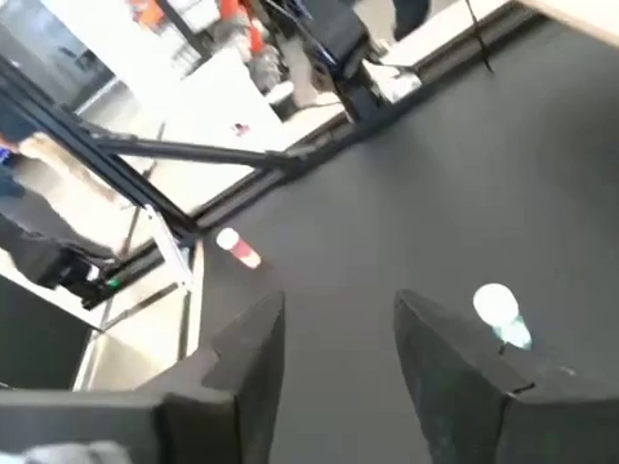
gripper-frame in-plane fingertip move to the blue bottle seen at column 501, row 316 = right 12.9 centimeters, then down 9.8 centimeters
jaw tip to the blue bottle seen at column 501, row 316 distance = 22.2 centimeters
